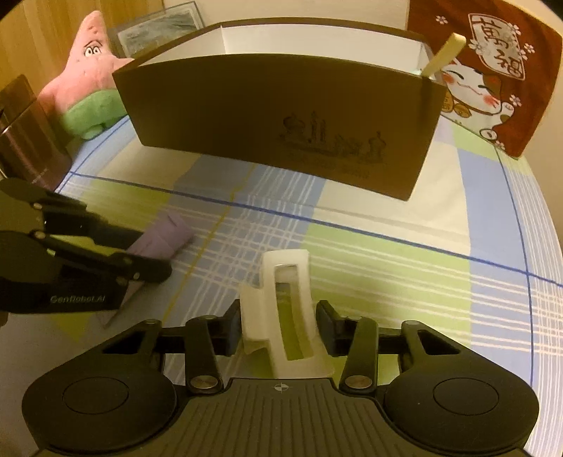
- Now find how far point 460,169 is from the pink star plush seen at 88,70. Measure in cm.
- 55.1 cm.
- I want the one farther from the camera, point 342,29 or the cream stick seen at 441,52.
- Point 342,29.
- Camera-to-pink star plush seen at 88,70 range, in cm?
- 26.4 cm.
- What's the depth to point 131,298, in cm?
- 18.9 cm.
